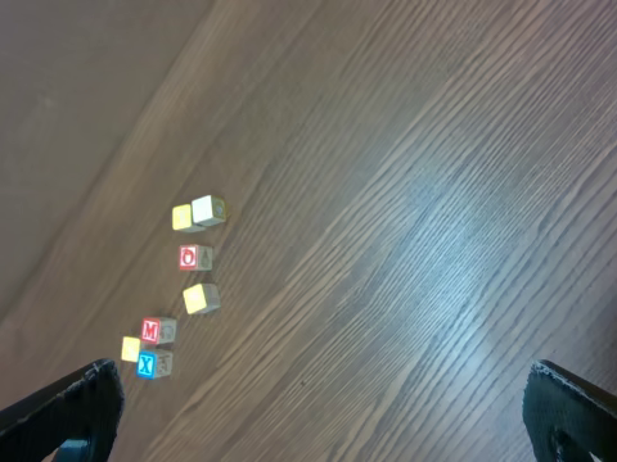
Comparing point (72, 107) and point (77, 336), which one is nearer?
point (72, 107)

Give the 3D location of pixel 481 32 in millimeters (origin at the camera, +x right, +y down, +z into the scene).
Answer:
(182, -209, 429)

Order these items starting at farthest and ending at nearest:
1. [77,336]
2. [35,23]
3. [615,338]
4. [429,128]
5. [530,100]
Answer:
[77,336] → [35,23] → [429,128] → [530,100] → [615,338]

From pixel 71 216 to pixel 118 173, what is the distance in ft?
0.392

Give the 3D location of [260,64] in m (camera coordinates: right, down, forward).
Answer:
(-0.064, -0.222, 0.557)

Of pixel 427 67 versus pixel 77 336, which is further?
pixel 77 336

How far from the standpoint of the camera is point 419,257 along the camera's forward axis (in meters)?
0.428

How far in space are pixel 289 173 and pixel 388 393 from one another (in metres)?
0.273

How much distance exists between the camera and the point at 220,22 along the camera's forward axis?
601mm

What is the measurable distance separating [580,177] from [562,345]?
0.153 m

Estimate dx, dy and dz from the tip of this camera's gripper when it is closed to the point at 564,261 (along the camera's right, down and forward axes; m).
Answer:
(0.229, -0.007, 0.273)

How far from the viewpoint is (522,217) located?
0.388 meters

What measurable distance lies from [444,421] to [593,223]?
229 mm

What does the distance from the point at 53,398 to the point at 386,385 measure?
0.395 meters

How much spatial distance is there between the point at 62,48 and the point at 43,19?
0.038m

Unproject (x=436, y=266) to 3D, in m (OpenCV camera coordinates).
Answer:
(0.130, 0.036, 0.419)

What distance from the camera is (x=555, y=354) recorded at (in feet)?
1.185

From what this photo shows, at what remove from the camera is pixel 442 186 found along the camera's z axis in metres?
0.426

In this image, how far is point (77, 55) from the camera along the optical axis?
544 mm

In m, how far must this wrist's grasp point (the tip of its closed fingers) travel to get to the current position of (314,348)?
0.385

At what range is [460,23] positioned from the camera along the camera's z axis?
441mm

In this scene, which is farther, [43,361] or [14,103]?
[43,361]

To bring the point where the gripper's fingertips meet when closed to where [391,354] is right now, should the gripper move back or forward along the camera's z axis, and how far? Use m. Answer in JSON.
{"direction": "forward", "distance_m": 0.333}

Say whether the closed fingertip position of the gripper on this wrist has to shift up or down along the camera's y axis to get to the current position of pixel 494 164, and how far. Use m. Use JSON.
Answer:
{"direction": "up", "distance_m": 0.100}

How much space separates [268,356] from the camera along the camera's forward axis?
1.615 ft

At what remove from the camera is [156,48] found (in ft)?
1.986

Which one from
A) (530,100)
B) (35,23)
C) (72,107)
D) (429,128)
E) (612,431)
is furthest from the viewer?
(72,107)
